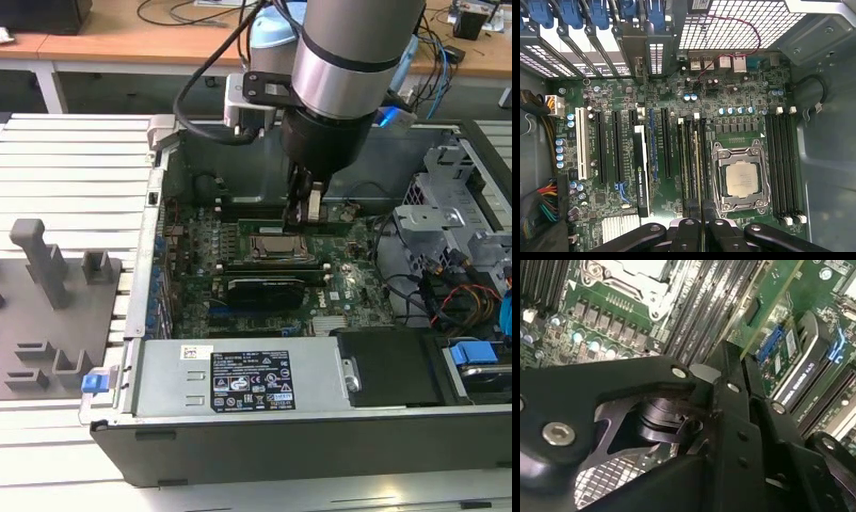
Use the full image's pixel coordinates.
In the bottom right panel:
Prompt: Camera-to-pixel (x=555, y=378) range? (in cm)
Response: 8.7 centimeters

Prompt: Find the depth of pixel (x=724, y=365). (in cm)
Response: 14.3 centimeters

Prompt: Say which is nearer to the lens: pixel (x=628, y=325) or the stick at (x=783, y=273).
Response: the stick at (x=783, y=273)

Prompt: which one closer to camera, pixel (x=794, y=264) or pixel (x=530, y=496)?
Response: pixel (x=530, y=496)

Prompt: Guess how far pixel (x=736, y=411) is from the lens. (in cm)
Response: 11.4 centimeters

